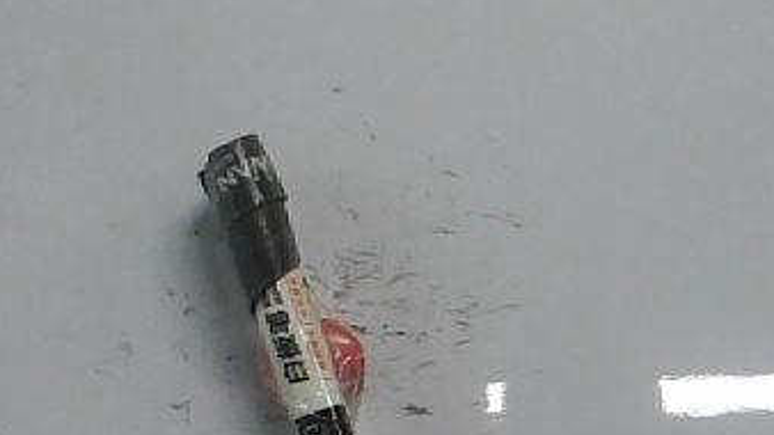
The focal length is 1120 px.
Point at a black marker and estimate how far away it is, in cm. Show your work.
Position in the image: (241, 182)
Opposite edges: (262, 336), (320, 314)
Apparent size = √((320 − 262)² + (336 − 314)²) = 62 px
Real size ≈ 1.7 cm
Distance = focal length × real size ÷ apparent size = 1120 × 1.7 ÷ 62 = 30.7 cm
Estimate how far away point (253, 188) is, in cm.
30.7
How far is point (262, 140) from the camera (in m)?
0.340
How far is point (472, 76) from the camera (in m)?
0.343
